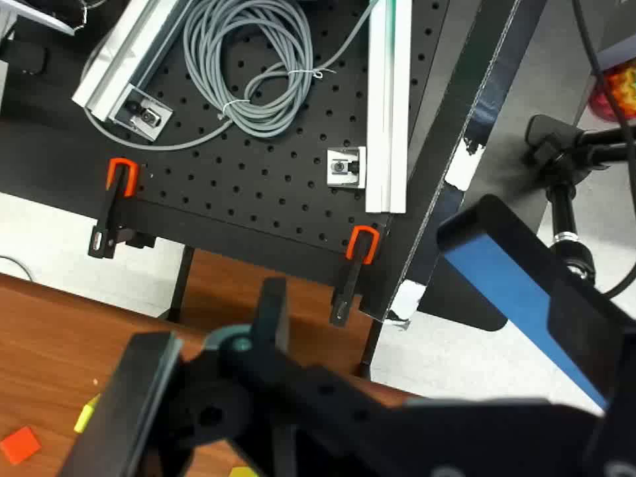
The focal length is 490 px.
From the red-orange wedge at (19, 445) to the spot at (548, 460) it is 24 inches.
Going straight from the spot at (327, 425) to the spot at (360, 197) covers 18 inches.
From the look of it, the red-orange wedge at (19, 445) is 21 inches from the camera.
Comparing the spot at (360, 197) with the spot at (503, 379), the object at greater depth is the spot at (503, 379).
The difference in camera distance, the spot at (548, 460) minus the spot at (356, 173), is -17 inches.
